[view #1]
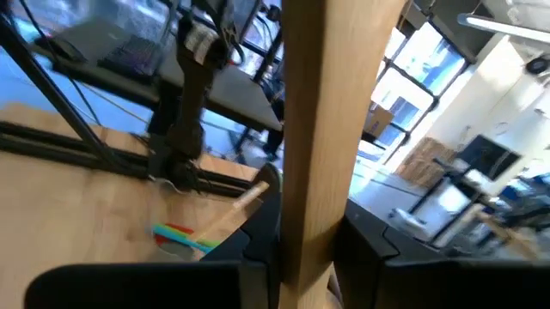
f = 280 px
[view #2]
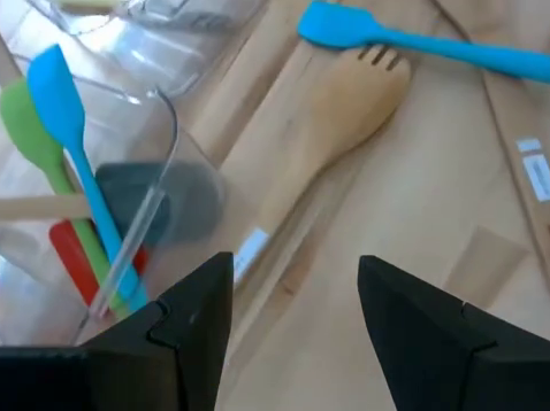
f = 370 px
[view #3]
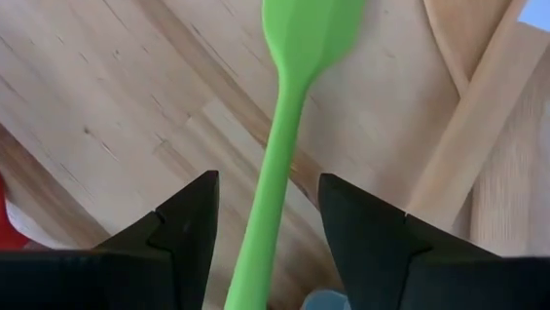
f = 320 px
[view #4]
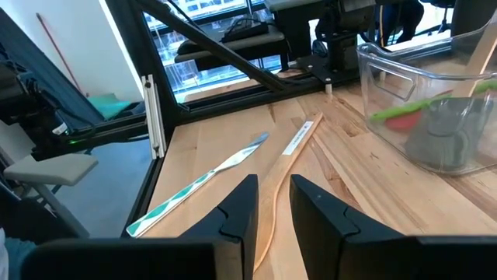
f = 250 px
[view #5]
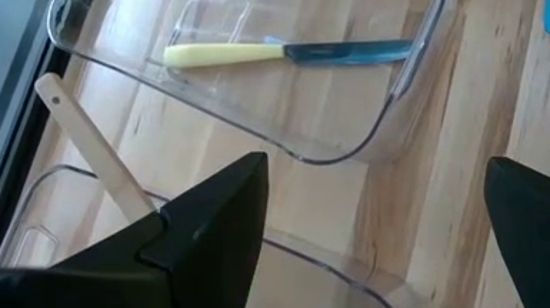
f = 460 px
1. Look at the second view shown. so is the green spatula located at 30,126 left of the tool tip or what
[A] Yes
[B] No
A
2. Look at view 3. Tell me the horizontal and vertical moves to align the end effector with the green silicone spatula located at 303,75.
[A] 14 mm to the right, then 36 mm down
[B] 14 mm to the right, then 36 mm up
B
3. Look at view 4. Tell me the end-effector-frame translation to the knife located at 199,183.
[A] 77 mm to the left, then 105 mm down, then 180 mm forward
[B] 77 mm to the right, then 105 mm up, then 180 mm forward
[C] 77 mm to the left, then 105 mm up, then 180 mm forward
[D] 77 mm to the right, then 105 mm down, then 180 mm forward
A
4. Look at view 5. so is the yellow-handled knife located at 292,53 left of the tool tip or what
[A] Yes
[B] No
A
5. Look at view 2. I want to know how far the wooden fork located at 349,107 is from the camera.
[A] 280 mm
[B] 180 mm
A
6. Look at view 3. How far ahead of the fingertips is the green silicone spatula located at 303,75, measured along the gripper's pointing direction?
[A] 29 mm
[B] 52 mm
A
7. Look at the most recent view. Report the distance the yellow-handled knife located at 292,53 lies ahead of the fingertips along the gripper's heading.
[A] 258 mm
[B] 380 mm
A
